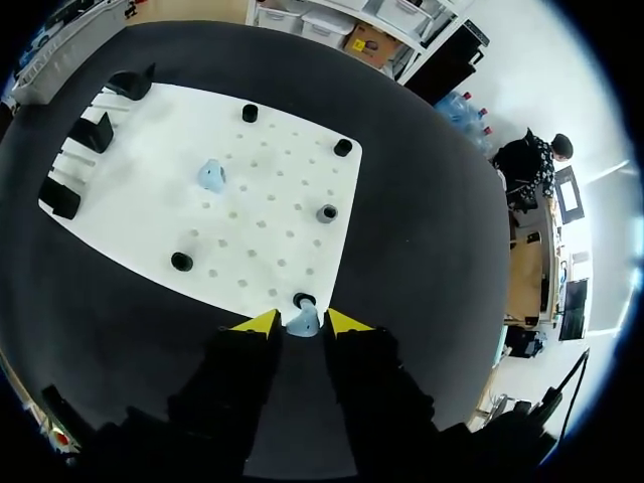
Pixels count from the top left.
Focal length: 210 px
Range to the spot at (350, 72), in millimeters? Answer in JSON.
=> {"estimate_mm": 207}
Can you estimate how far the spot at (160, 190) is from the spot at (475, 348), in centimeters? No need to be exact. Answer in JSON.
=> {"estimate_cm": 38}
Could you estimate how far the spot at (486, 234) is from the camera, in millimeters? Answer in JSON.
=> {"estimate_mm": 229}
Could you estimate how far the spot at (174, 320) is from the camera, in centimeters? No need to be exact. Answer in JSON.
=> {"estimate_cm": 11}
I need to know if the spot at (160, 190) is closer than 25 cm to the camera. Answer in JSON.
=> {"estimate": true}
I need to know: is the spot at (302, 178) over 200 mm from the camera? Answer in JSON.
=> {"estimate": false}
